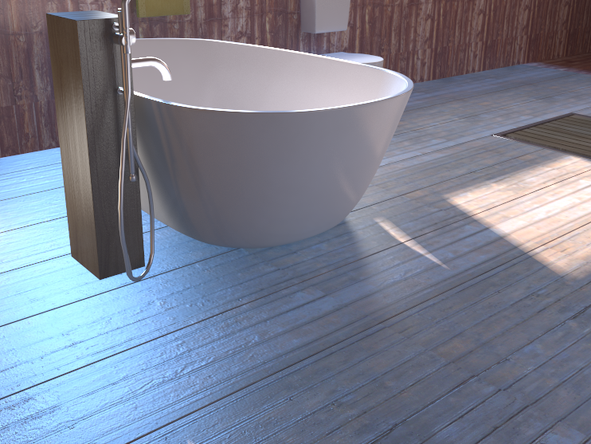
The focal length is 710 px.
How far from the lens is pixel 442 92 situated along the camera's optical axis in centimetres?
583

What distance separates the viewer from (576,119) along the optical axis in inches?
196

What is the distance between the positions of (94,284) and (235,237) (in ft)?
1.86

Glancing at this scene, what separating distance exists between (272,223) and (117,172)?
617 millimetres

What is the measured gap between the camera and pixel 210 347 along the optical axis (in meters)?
2.24

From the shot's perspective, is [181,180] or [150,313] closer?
[150,313]

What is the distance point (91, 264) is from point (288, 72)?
1.53 meters

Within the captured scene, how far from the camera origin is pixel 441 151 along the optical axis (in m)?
4.26

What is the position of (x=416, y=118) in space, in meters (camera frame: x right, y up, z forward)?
(0.87, 0.74, 5.01)

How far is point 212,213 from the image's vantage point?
273cm

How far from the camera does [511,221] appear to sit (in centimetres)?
325

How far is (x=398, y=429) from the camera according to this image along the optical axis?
190 centimetres

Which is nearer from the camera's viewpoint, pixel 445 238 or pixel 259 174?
pixel 259 174

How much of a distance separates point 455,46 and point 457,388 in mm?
4894

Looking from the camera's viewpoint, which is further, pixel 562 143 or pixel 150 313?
pixel 562 143

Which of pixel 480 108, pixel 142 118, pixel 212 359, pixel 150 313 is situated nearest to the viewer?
pixel 212 359

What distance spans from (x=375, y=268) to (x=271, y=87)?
138 centimetres

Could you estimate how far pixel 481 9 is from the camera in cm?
647

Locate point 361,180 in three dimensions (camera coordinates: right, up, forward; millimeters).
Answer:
(267, 169, 2872)

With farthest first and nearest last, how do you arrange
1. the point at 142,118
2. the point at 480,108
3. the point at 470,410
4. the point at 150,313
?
the point at 480,108 > the point at 142,118 > the point at 150,313 > the point at 470,410

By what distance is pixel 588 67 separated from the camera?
7036mm

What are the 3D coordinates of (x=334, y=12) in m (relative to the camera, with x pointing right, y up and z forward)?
(0.28, 1.53, 5.10)

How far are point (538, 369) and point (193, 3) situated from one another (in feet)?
10.9
